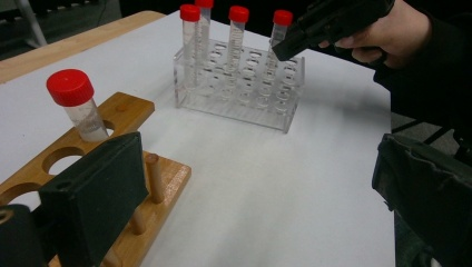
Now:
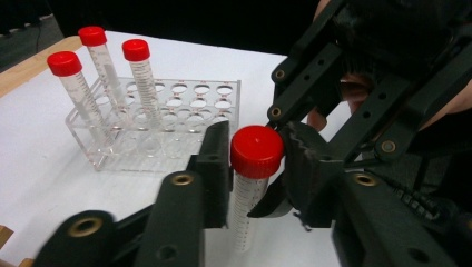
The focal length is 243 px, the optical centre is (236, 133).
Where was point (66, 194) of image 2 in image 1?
[153, 117]
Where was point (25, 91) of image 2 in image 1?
[117, 43]
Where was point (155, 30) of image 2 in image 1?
hidden
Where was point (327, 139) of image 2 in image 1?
[363, 122]
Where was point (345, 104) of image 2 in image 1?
[382, 100]
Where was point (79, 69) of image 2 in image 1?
[198, 19]
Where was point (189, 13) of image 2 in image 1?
hidden
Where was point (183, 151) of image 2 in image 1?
[251, 101]
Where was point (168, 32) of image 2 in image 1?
hidden
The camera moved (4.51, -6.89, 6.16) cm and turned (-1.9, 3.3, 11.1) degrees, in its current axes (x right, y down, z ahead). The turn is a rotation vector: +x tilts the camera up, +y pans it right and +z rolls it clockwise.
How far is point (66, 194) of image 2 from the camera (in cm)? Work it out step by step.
Match in image 1: (153, 117)
Lens distortion: small
Without the rotation = (153, 117) rotated by (1.9, -3.3, -11.1) degrees = (135, 127)
Parallax in x = 135 - 66 = 69 px
Pixels from centre = 135 - 236 = -101 px
Depth = (focal length * move right - pixels from centre * move ahead) / parallax = (243 * 4.51 - (-101) * 6.16) / 69 = (1095.93 - (-622.16)) / 69 = 1718.09 / 69 = 24.9 cm
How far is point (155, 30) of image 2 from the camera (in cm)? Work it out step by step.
Match in image 1: hidden, so can't triangulate
Estimated depth: about 114.5 cm
